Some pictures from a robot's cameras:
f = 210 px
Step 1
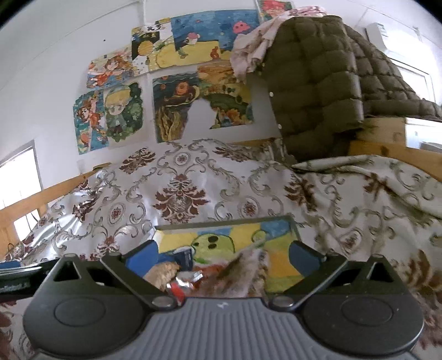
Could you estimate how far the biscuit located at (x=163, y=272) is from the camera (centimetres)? Around 34 centimeters.
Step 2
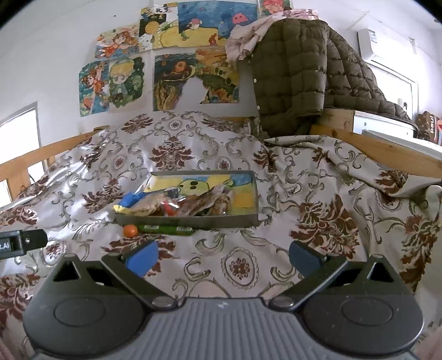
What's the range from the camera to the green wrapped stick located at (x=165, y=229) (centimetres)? Close to 44 centimeters.
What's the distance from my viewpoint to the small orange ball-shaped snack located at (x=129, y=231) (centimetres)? Roughly 43 centimeters.
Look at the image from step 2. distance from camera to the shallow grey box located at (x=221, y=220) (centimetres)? Looks like 44 centimeters.
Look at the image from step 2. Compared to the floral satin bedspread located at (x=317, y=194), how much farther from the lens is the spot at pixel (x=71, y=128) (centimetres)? Looks like 65 centimeters.
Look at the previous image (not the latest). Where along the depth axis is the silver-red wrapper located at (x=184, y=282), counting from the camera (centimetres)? The camera is 30 centimeters from the silver-red wrapper located at (x=184, y=282).
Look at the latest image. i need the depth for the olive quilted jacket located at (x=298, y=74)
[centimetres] It's 67 centimeters away.
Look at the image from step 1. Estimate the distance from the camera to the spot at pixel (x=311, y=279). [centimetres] About 7 centimeters.
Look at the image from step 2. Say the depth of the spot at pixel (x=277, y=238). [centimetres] The depth is 38 centimeters.
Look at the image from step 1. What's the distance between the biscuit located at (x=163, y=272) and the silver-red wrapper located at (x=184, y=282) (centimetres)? That's roughly 6 centimeters.
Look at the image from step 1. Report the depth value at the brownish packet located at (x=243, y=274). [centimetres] Roughly 29 centimeters.
